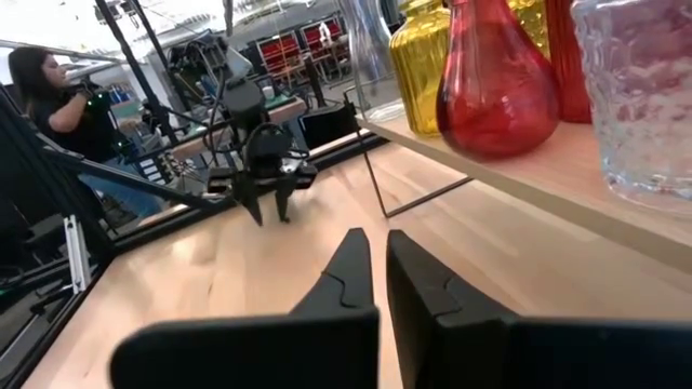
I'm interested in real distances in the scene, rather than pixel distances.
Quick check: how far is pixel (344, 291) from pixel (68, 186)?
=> approx. 76.7cm
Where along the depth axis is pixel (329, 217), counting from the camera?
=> approx. 51.9cm
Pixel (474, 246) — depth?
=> approx. 35.3cm
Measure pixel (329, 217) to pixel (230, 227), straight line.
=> approx. 21.0cm
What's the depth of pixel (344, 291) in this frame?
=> approx. 6.7cm
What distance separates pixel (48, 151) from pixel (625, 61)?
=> approx. 79.3cm
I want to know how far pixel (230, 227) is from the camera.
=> approx. 62.3cm
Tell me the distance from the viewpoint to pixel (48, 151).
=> approx. 61.2cm
